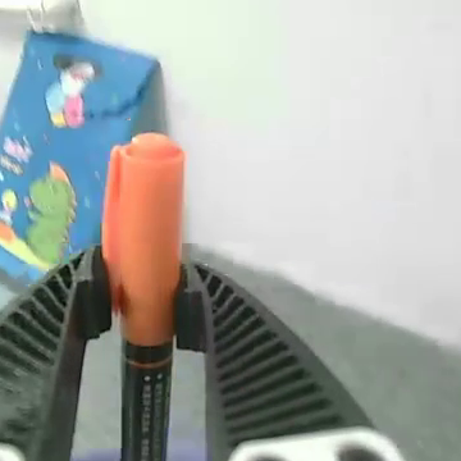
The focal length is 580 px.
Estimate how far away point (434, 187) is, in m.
0.462
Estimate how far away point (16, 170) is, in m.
0.659
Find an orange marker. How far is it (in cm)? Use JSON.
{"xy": [144, 183], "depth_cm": 11.4}
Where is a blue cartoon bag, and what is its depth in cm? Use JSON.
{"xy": [82, 96], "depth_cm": 61.7}
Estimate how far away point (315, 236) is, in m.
0.556
